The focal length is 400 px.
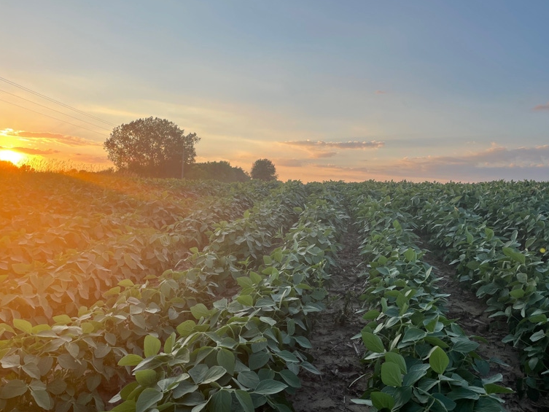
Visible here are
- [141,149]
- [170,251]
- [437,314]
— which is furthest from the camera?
[141,149]

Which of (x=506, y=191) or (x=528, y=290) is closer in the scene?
(x=528, y=290)

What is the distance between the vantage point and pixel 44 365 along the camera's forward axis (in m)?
2.77

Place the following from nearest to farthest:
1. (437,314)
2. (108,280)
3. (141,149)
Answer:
1. (437,314)
2. (108,280)
3. (141,149)

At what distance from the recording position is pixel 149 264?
687cm

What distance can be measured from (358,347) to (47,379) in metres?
2.79

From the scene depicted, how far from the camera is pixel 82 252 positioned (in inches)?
217

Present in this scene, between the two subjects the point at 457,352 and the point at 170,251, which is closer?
the point at 457,352

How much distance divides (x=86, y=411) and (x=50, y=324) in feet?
7.29

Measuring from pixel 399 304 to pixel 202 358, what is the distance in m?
1.58

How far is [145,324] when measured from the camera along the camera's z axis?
360cm

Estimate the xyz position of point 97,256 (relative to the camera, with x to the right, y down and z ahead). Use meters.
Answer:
(-2.48, 0.71, 5.57)

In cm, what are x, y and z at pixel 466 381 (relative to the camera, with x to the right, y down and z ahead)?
(107, 98, 226)

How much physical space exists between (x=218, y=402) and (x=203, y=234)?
6885 millimetres

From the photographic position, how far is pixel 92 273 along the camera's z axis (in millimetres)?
5368

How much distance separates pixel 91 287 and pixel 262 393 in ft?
14.2

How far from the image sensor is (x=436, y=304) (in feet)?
12.9

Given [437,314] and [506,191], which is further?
[506,191]

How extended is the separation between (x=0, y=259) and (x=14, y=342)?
353cm

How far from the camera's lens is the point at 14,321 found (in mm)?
2724

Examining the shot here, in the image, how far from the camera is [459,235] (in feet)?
22.4

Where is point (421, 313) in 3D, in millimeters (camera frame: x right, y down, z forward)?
(1062, 783, 2934)

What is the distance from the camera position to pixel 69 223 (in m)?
7.74
